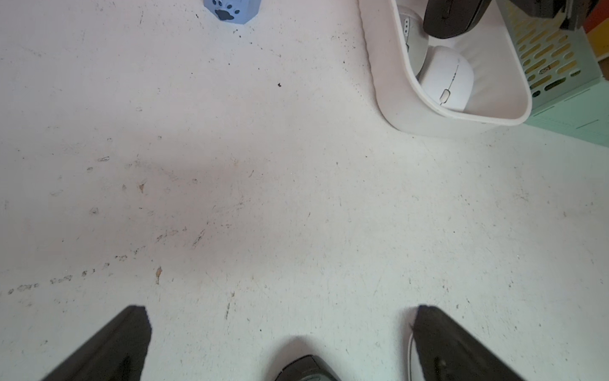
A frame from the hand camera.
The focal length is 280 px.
**Question:** What's the range from the camera to pixel [133, 36]? (in centimetres) Reply in plain English.
**Answer:** The depth of pixel [133, 36] is 23.8 centimeters.

**Question:** Please report the distance between the lens and pixel [285, 347]. (in centimetres) Reply in plain English.
**Answer:** The image puts pixel [285, 347] at a depth of 22.7 centimeters.

**Question:** Depth check: which is nearer the camera, pixel [350, 320] or pixel [4, 219]? Reply in plain English.
**Answer:** Checking pixel [350, 320] against pixel [4, 219], the one with less depth is pixel [4, 219].

**Question:** What is the distance between the camera and pixel [16, 167]? (in centimetres) Reply in plain English.
**Answer:** The depth of pixel [16, 167] is 18.5 centimeters.

